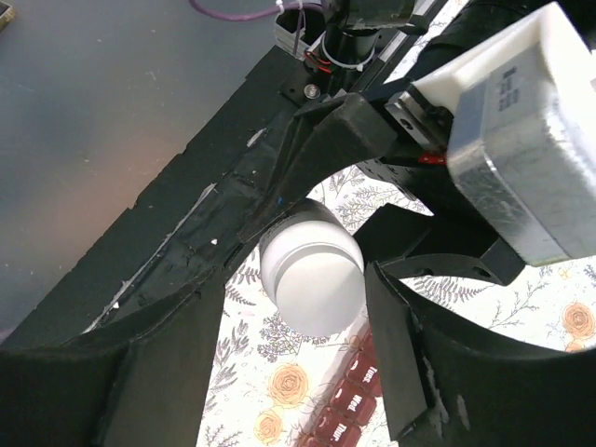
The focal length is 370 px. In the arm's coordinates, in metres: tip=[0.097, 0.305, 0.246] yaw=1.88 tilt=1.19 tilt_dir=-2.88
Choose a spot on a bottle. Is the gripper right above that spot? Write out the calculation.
Bottle: at (311, 258)
Spot straight below the gripper: (294, 274)
Offset right in the image ≈ 0.006 m
Offset up in the image ≈ 0.006 m
Image right, in the arm's axes = (cos(yaw), sin(yaw)) = (cos(1.88), sin(1.88)) = (-0.304, 0.953)
Image up, in the arm's axes = (-sin(yaw), cos(yaw)) = (-0.953, -0.304)
Move = offset right × image right + offset up × image up = 0.006 × (-0.304, 0.953) + 0.006 × (-0.953, -0.304) = (-0.008, 0.004) m
Goal = tip + move = (0.097, 0.305) + (-0.008, 0.004) = (0.089, 0.309) m
Distance to move = √((-0.008)² + 0.004²) = 0.009 m
Lined up (within 0.02 m)? 0.009 < 0.02, so yes
